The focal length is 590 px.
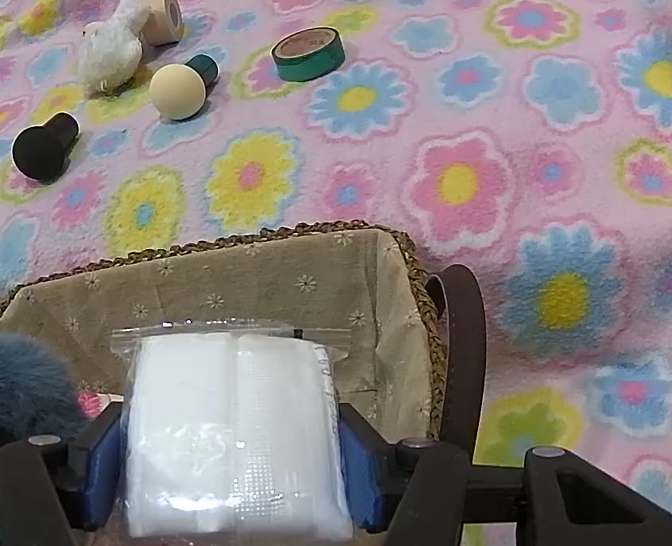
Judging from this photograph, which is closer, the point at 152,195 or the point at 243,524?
the point at 243,524

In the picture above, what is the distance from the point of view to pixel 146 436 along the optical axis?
11.3cm

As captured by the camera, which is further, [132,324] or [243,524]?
[132,324]

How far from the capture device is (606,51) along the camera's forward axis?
32.8cm

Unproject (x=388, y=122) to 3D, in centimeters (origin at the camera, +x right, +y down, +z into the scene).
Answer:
(3.1, -8.4, 33.0)

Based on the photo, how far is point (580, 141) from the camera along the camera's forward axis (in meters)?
0.29

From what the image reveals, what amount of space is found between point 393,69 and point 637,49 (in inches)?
6.35

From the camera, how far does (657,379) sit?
10.38 inches

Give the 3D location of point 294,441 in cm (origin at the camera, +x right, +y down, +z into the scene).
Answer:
(-0.8, 3.4, 11.7)

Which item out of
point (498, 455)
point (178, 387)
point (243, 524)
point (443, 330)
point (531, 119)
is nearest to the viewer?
point (243, 524)

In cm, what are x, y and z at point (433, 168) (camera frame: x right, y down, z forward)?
(5.1, -5.3, 30.2)

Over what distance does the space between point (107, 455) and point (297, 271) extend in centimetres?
19.8

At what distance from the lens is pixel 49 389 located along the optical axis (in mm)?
182

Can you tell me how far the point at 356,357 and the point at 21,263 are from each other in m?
0.21

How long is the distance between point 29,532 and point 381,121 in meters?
0.30

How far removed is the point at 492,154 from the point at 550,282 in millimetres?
73

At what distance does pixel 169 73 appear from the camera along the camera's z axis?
1.213 ft

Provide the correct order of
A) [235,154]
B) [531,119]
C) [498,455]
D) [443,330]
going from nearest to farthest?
[443,330] → [498,455] → [531,119] → [235,154]

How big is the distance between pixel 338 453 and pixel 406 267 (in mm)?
149

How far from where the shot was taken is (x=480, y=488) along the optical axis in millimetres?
90

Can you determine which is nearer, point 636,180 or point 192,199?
point 636,180

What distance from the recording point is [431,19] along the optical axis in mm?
402

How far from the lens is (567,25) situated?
355 millimetres
